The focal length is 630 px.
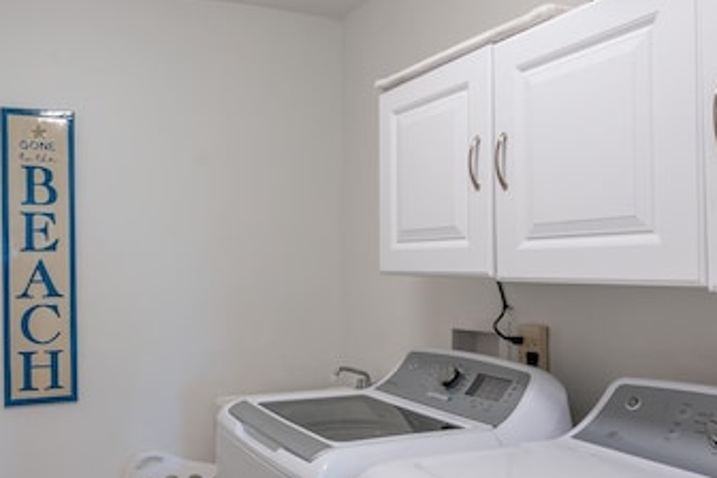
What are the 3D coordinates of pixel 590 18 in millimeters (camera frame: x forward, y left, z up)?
(1349, -425, 417)

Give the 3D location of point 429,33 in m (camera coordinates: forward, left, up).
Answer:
(2.33, -0.22, 0.70)

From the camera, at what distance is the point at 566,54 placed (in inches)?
55.1

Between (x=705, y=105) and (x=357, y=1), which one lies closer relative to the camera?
(x=705, y=105)

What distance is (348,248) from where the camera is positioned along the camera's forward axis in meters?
2.74

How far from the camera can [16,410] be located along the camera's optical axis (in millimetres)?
2048

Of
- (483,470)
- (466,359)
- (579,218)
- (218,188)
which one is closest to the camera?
(483,470)

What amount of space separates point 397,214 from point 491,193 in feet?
1.18

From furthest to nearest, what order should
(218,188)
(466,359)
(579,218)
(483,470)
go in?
(218,188) → (466,359) → (579,218) → (483,470)

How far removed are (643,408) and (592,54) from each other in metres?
0.70

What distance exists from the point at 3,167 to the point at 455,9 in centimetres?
163

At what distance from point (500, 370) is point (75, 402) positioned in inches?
58.4

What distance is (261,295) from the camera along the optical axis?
8.43 feet

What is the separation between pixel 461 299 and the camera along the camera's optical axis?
6.99 ft

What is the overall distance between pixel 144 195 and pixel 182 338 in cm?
57

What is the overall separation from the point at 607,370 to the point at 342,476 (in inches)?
32.2

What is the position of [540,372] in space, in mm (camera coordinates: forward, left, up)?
(1602, -419, -323)

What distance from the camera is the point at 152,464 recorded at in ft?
7.37

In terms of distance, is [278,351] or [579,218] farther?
[278,351]

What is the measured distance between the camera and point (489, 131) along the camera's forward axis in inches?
61.5

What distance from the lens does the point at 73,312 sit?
7.06ft

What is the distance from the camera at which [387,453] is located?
4.29ft

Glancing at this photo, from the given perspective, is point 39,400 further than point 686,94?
Yes
